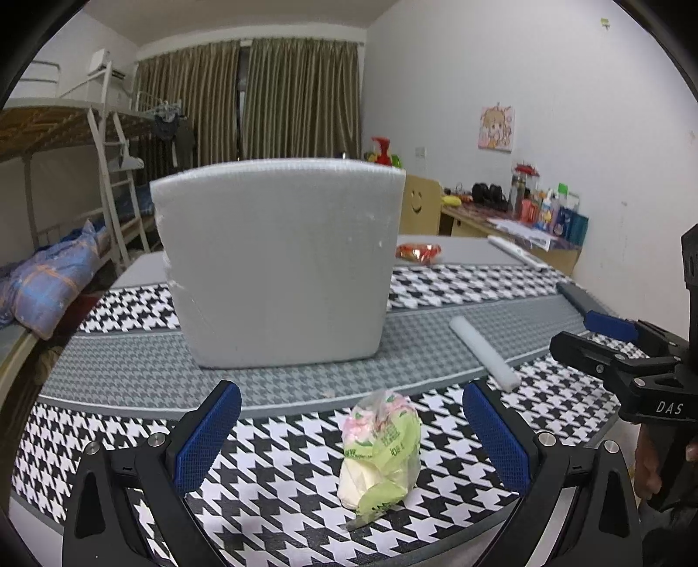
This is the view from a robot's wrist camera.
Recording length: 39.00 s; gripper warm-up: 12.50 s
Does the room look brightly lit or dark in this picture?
Fairly brightly lit
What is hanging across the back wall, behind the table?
Greenish-brown curtains
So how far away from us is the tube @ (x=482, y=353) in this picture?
The tube @ (x=482, y=353) is at a depth of 24.2 cm.
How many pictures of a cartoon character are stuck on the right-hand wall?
There is one cartoon picture on the wall.
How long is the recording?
39.00 s
